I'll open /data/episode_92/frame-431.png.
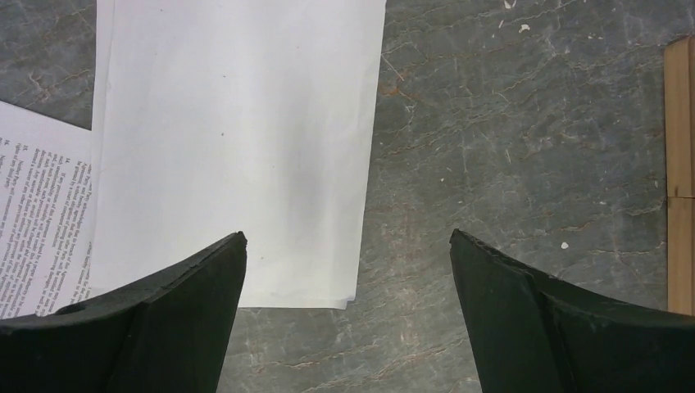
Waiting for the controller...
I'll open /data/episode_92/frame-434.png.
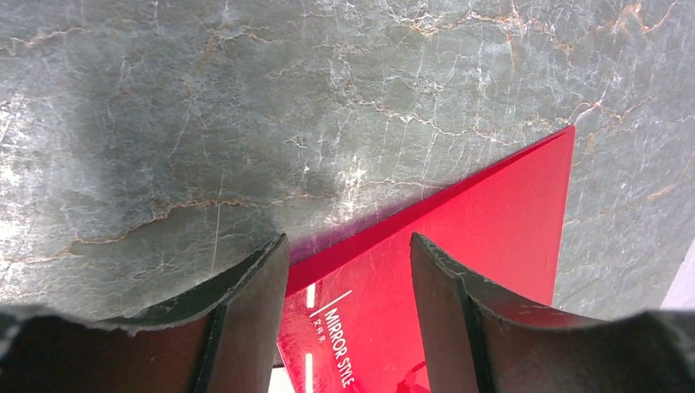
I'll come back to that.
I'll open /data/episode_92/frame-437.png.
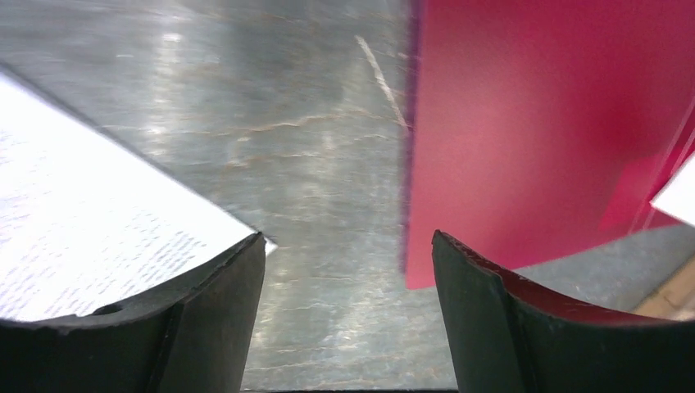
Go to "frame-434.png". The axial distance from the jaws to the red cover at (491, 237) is 4.7 centimetres.
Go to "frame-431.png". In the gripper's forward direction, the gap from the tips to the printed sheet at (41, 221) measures 8.0 centimetres.
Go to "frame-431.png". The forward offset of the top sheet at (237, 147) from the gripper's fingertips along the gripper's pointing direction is 13.3 centimetres.
